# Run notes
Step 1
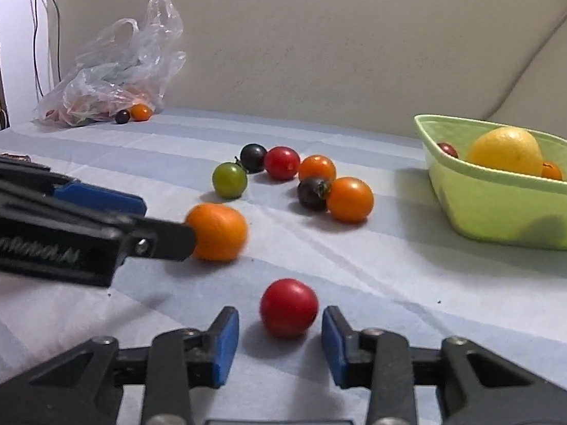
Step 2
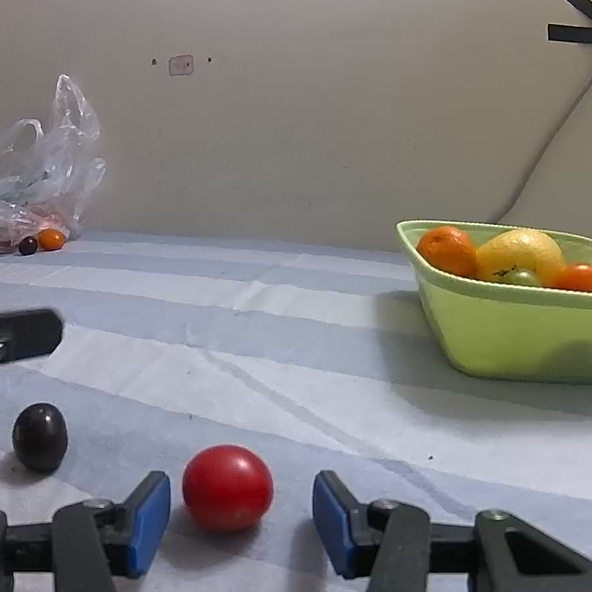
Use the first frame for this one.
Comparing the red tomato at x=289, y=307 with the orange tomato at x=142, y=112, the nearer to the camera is the red tomato.
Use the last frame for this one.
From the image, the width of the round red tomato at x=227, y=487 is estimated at 1.0in.
